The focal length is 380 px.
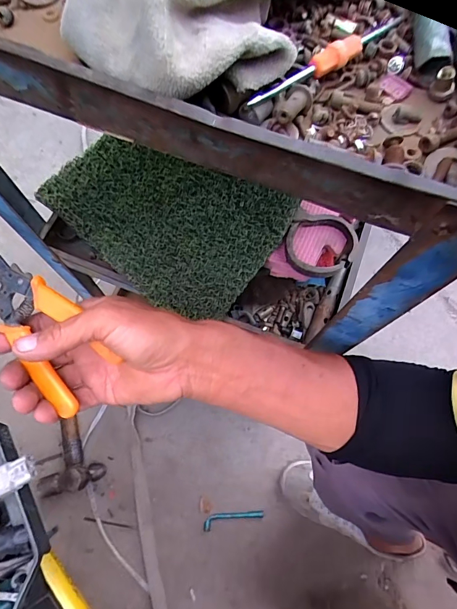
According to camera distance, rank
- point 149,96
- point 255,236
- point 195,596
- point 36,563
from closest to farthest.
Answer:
point 149,96, point 36,563, point 255,236, point 195,596

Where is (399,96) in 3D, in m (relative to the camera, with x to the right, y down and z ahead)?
(0.103, -0.126, 0.231)

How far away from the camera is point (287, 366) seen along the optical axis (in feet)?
1.00

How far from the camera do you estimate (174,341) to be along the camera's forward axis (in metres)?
0.27

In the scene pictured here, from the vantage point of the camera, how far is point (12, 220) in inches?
16.15

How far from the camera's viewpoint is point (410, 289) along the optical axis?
0.24m

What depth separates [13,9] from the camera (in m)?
0.25

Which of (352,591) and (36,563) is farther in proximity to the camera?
(352,591)

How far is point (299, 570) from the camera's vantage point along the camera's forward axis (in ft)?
2.31

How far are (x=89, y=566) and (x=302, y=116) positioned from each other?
0.82 metres

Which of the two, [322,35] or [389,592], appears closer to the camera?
[322,35]

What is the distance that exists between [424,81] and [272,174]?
0.421ft

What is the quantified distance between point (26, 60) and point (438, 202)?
203 millimetres

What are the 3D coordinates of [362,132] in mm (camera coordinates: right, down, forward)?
(77, -100, 220)

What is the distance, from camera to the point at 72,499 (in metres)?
0.73

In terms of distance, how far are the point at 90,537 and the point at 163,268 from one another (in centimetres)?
57.5

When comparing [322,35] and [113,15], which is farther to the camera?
[322,35]

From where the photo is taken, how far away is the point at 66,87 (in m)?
0.19

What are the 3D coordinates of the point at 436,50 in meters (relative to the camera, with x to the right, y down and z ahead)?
(0.121, -0.148, 0.221)

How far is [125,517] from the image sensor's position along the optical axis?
72.5cm

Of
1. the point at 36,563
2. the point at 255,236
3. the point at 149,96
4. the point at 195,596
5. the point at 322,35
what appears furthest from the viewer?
the point at 195,596

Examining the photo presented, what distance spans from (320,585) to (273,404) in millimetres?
603

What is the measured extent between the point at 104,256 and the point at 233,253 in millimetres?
167
